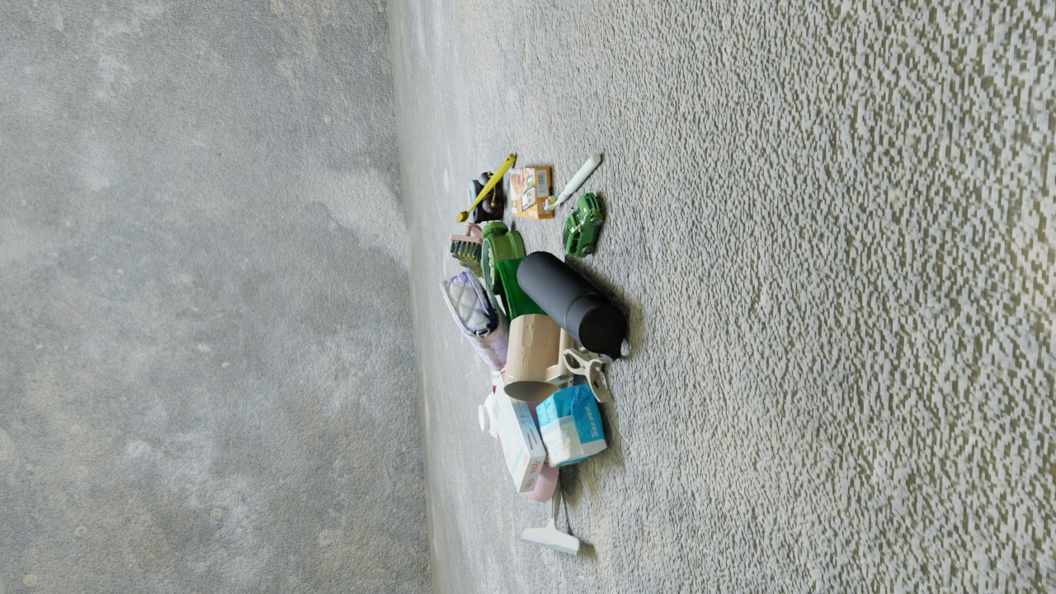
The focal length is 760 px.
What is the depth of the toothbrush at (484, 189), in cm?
133.3
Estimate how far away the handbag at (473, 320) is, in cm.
125.8
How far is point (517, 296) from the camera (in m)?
1.166
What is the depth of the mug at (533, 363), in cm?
106.0
